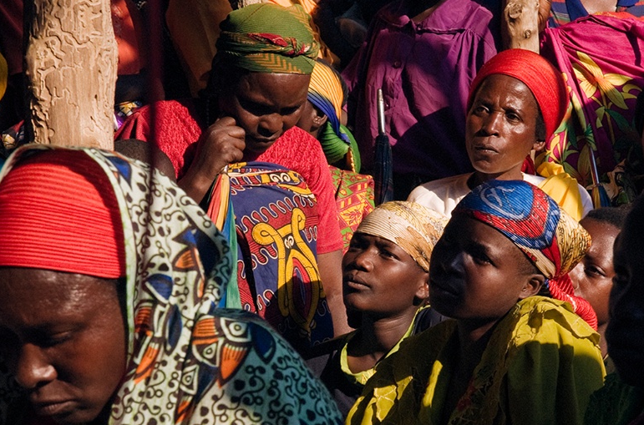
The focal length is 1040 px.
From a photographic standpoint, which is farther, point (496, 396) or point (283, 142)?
point (283, 142)

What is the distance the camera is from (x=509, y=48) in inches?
224

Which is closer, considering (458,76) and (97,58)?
(97,58)

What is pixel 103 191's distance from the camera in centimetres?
217

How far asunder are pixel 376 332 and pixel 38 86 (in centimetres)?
161

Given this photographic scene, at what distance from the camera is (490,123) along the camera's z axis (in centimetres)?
503

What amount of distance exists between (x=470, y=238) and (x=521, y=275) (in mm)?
212

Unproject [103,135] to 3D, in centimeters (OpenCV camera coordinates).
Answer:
(-73, -26, 348)

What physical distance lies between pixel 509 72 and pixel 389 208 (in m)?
1.25

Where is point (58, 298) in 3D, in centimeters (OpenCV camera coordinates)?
(-54, 18, 211)

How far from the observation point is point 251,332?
7.29 ft

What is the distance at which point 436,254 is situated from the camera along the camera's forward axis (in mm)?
3512

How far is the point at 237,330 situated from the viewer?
221cm

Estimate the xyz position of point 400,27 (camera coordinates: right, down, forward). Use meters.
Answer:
(0.44, -1.03, 5.84)

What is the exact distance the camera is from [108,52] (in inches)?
138

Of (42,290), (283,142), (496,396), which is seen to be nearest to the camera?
(42,290)

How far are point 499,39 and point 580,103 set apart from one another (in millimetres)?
565

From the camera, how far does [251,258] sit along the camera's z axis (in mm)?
4309

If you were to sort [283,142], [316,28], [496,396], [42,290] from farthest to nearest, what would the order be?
[316,28] > [283,142] > [496,396] > [42,290]

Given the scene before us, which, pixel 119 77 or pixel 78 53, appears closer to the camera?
pixel 78 53

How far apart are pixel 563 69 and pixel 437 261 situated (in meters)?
2.67

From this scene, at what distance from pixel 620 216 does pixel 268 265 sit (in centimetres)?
146

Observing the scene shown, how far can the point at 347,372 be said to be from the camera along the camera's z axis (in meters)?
4.01
